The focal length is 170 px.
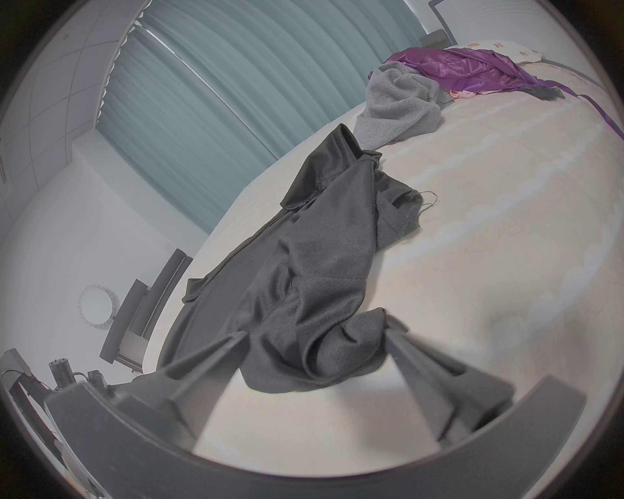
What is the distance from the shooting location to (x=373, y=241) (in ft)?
0.434

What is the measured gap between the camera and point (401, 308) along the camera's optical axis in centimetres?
9.5

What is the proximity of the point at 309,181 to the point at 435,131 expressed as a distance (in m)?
0.208

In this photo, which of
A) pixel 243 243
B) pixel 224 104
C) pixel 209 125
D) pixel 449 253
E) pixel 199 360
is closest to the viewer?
pixel 199 360

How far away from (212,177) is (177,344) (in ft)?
6.208

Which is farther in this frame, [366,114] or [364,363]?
[366,114]

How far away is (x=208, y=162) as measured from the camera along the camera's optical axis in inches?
59.12

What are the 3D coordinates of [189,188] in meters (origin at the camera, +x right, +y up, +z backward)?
(-1.523, 0.764, -1.743)

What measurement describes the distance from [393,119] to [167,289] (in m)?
2.470

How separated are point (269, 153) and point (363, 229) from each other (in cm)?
161.6

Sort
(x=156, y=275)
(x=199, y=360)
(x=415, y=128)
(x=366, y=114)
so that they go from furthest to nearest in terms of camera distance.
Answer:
(x=156, y=275) → (x=366, y=114) → (x=415, y=128) → (x=199, y=360)

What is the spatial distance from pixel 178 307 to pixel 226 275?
34.1cm

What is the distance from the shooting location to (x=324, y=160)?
0.205 m

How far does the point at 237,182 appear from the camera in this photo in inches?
65.87

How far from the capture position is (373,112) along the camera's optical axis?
0.727 ft

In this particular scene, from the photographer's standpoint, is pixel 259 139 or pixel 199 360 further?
pixel 259 139

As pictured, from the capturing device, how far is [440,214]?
113 millimetres

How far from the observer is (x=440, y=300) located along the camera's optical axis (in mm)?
82

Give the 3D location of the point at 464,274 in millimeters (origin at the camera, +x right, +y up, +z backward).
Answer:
(93, -15, -80)

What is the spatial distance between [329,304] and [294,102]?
1.558 metres

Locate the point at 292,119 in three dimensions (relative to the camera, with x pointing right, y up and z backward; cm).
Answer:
(-15.8, 108.6, -118.6)

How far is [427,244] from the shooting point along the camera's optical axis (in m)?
0.108
